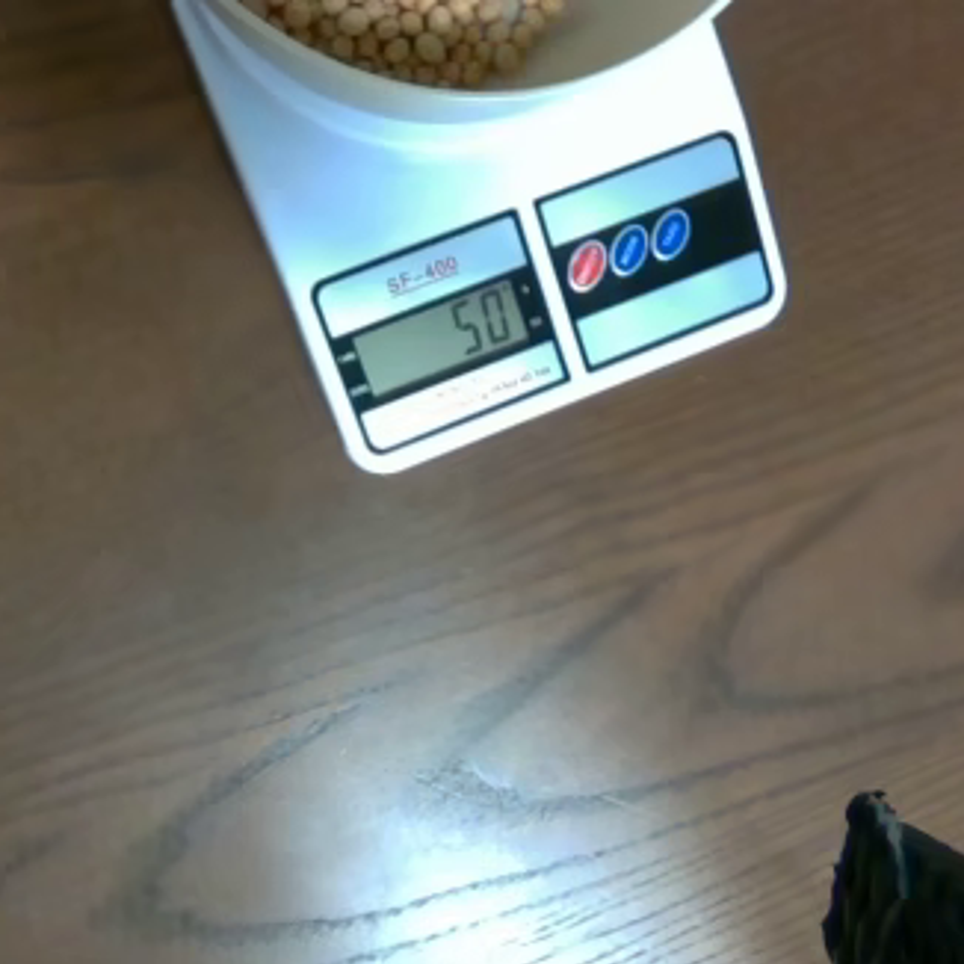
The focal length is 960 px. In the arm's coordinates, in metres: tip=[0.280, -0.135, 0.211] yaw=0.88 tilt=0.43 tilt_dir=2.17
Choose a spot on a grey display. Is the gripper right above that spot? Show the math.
Grey display: pixel (465, 326)
Where the gripper would land: (302, 607)
Error right in the image ~ 0.048 m
Error up in the image ~ 0.088 m
Image right, in the arm's axes = (cos(yaw), sin(yaw)) = (cos(0.88), sin(0.88)) = (0.637, 0.771)
Image up, in the arm's axes = (-sin(yaw), cos(yaw)) = (-0.771, 0.637)
Move = error right * image right + error up * image up = 0.048 * (0.637, 0.771) + 0.088 * (-0.771, 0.637) = (-0.037, 0.093) m
Goal = tip + move = (0.280, -0.135) + (-0.037, 0.093) = (0.243, -0.042) m
Distance to move = sqrt((-0.037)**2 + 0.093**2) = 0.100 m
Lined up (within 0.02 m)? 0.100 >= 0.02, so no
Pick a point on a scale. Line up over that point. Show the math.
Scale: pixel (524, 252)
Where the gripper would land: (302, 607)
Error right in the image ~ 0.065 m
Error up in the image ~ 0.111 m
Image right, in the arm's axes = (cos(yaw), sin(yaw)) = (cos(0.88), sin(0.88)) = (0.637, 0.771)
Image up, in the arm's axes = (-sin(yaw), cos(yaw)) = (-0.771, 0.637)
Move = error right * image right + error up * image up = 0.065 * (0.637, 0.771) + 0.111 * (-0.771, 0.637) = (-0.044, 0.121) m
Goal = tip + move = (0.280, -0.135) + (-0.044, 0.121) = (0.236, -0.014) m
Distance to move = sqrt((-0.044)**2 + 0.121**2) = 0.129 m
Lined up before the move (within 0.02 m)? 0.129 >= 0.02, so no
